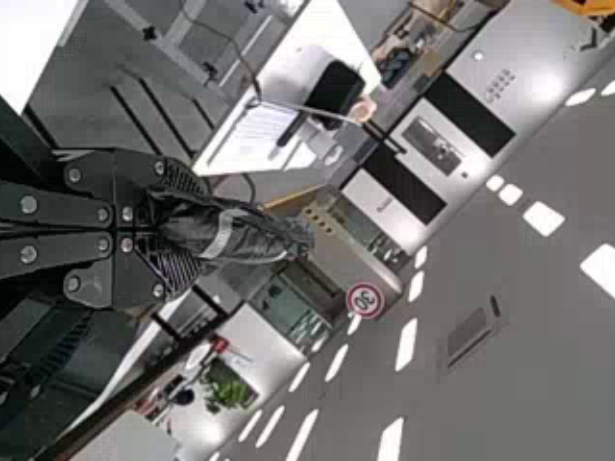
Nearer to camera: the spot at pixel 333,252, or the spot at pixel 516,333?
Answer:
The spot at pixel 516,333
Is it the case that the spot at pixel 510,402 lies farther from the camera than the spot at pixel 156,440? (Y/N)
Answer:
Y
What distance separates the spot at pixel 24,39 from the camera? Round it.
Answer:
Around 0.4 meters
Of the two, the spot at pixel 377,267 and the spot at pixel 483,419, which one is farther back?
Answer:
The spot at pixel 377,267
Estimate the true distance between the spot at pixel 516,333 and the spot at pixel 510,402. Round it.
Answer:
Around 0.8 meters
